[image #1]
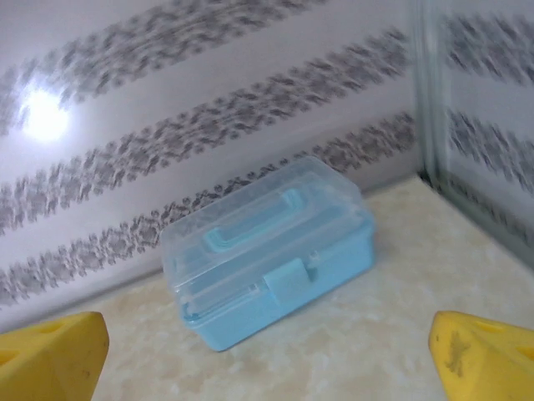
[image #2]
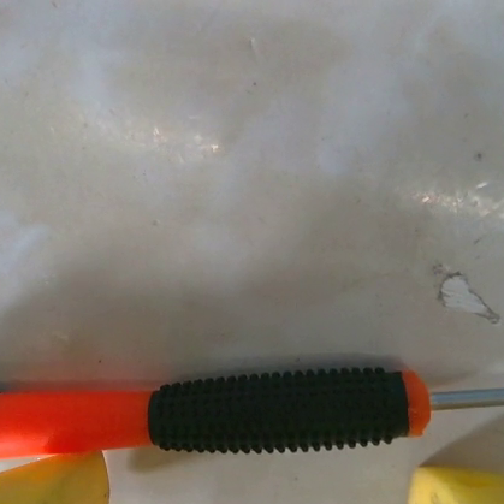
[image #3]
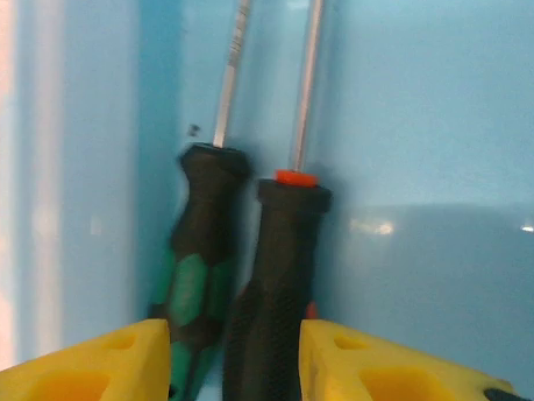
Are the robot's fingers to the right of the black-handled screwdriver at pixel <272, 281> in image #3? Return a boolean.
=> false
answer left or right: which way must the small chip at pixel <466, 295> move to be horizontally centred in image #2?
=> left
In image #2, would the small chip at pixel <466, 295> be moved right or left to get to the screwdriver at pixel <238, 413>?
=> left
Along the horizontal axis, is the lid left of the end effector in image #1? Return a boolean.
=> false
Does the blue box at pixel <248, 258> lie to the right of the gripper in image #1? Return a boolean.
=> false
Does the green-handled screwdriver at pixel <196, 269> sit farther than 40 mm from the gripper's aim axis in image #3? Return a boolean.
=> false
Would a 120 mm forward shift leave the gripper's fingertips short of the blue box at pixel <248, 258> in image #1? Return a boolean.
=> true
